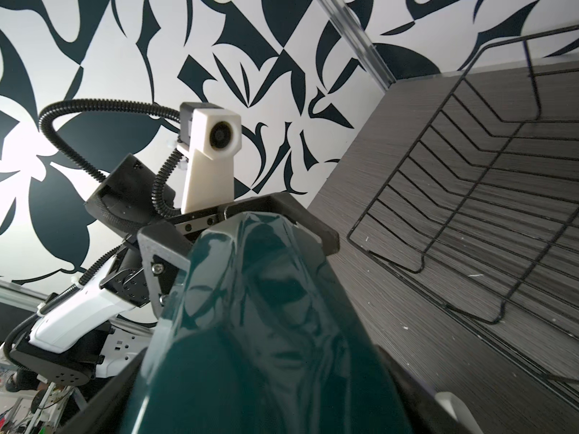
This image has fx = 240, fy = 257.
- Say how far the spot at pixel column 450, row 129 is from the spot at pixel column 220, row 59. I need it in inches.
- 19.9 in
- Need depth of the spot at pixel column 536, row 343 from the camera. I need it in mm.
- 299 mm
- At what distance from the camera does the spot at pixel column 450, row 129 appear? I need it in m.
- 0.504 m
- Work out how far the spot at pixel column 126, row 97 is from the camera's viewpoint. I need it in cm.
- 51.1 cm
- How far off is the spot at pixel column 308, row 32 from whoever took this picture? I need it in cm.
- 61.2 cm
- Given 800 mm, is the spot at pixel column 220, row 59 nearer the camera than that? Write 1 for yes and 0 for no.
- 1
